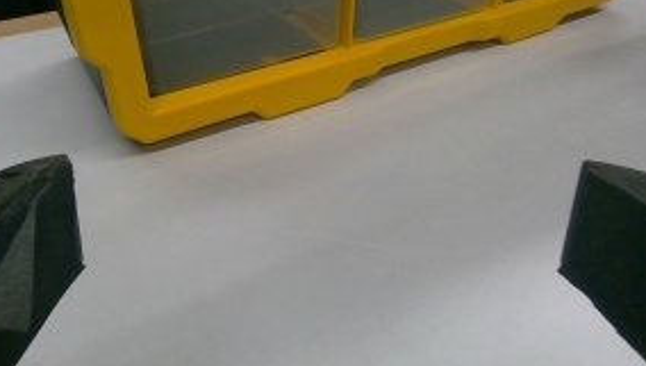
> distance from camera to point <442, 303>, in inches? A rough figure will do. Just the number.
7
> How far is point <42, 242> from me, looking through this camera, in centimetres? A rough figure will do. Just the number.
8
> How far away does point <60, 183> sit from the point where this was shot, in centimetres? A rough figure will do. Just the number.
8
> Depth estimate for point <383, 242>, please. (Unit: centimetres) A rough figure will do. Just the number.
20
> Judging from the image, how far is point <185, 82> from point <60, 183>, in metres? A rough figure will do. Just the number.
0.17
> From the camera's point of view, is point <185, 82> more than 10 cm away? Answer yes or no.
Yes.
